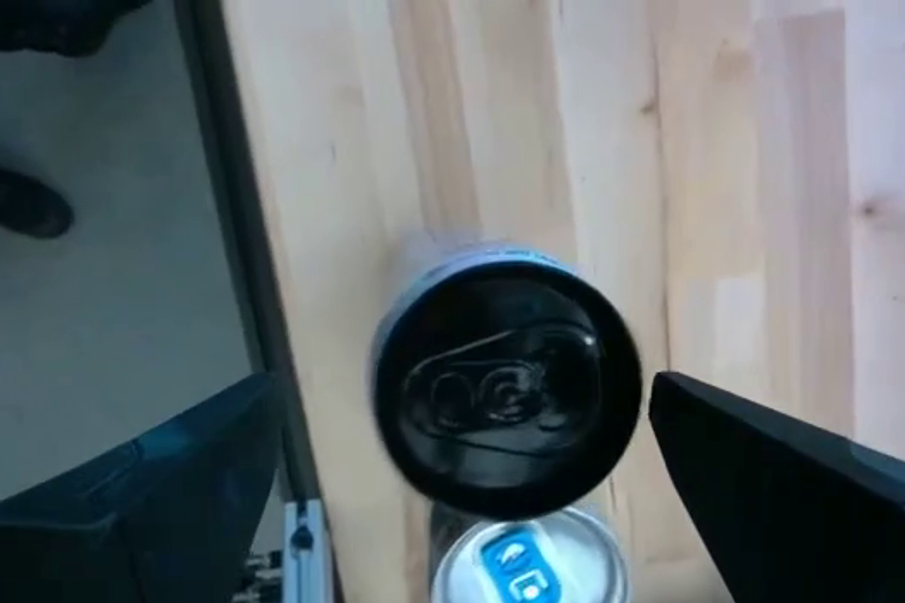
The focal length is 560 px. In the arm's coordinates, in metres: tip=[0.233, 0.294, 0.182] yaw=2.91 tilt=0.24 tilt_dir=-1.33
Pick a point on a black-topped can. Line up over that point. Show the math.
Black-topped can: pixel (509, 388)
Going straight down, the gripper lands at: (483, 397)
Error right in the picture ~ 0.005 m
Error up in the picture ~ 0.002 m
Picture right, in the arm's axes = (cos(yaw), sin(yaw)) = (cos(2.91), sin(2.91)) = (-0.973, 0.230)
Picture up, in the arm's axes = (-sin(yaw), cos(yaw)) = (-0.230, -0.973)
Move = error right * picture right + error up * picture up = 0.005 * (-0.973, 0.230) + 0.002 * (-0.230, -0.973) = (-0.005, -0.001) m
Target = tip + move = (0.233, 0.294) + (-0.005, -0.001) = (0.228, 0.293) m
Length of the move = sqrt((-0.005)**2 + (-0.001)**2) = 0.005 m
Lined up before moving (within 0.02 m)? 0.005 < 0.02, so yes
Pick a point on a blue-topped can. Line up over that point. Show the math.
Blue-topped can: pixel (526, 578)
Going straight down, the gripper lands at: (483, 397)
Error right in the picture ~ 0.011 m
Error up in the picture ~ -0.054 m
Picture right, in the arm's axes = (cos(yaw), sin(yaw)) = (cos(2.91), sin(2.91)) = (-0.973, 0.230)
Picture up, in the arm's axes = (-sin(yaw), cos(yaw)) = (-0.230, -0.973)
Move = error right * picture right + error up * picture up = 0.011 * (-0.973, 0.230) + (-0.054) * (-0.230, -0.973) = (0.002, 0.055) m
Target = tip + move = (0.233, 0.294) + (0.002, 0.055) = (0.235, 0.349) m
Length of the move = sqrt(0.002**2 + 0.055**2) = 0.055 m
Lined up before moving (within 0.02 m)? 0.055 >= 0.02, so no
